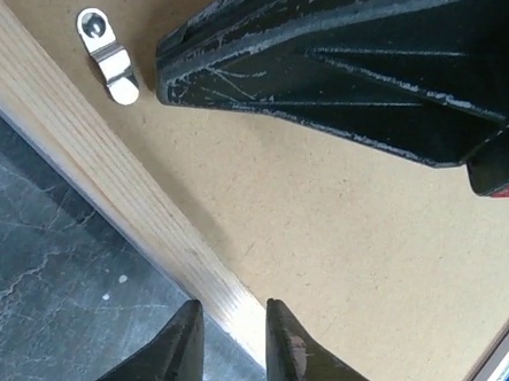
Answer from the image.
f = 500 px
Input: If the hand keeps moving straight where it points, how far until the fingertips are level with the small metal clip near <107, 51>? No need to be exact.
Output: 1 inch.
Input: If I'm looking through this camera, how far away is the board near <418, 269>?
(a) 19 inches
(b) 9 inches
(c) 5 inches
Output: b
Input: Is the gripper pointing at the small metal clip near <107, 51> tightly enough, meaning within 1 inch?
(a) Yes
(b) No
Output: b
